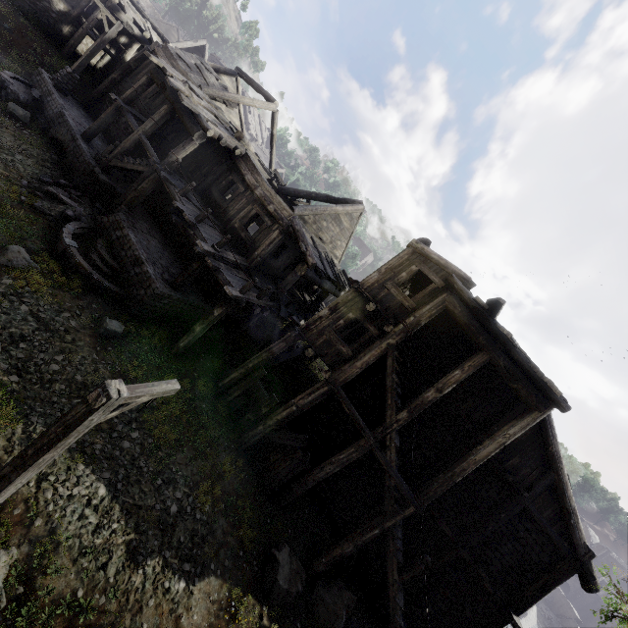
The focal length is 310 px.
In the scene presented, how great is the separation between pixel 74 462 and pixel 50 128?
53.7ft

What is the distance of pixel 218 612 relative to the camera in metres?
7.79

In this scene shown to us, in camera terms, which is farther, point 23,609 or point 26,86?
point 26,86

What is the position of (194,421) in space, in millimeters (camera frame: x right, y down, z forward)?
(-4105, 3700, 10812)

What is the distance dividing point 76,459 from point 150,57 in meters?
15.4

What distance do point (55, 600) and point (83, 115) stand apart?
71.5 feet

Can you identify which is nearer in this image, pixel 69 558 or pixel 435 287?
pixel 69 558

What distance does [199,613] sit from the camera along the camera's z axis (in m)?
7.49

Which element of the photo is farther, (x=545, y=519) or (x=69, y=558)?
(x=545, y=519)

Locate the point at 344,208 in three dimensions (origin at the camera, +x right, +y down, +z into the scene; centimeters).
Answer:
(159, -543, 1617)

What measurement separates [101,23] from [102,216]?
1683 centimetres

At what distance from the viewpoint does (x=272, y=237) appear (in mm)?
13883

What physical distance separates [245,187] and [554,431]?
16074 millimetres

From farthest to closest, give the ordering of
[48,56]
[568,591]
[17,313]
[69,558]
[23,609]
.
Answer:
[568,591], [48,56], [17,313], [69,558], [23,609]

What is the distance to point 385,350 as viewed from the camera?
1104 centimetres

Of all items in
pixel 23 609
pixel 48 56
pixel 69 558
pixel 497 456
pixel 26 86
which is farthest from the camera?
pixel 48 56

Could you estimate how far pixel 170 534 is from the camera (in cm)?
807

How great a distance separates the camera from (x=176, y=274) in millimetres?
13656

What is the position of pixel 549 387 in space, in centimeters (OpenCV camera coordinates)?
(675, 209, 898)

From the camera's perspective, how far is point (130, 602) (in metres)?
6.67

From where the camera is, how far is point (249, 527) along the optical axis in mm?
9719

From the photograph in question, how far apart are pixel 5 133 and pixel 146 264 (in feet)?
28.8

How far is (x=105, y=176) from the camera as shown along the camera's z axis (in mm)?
14445
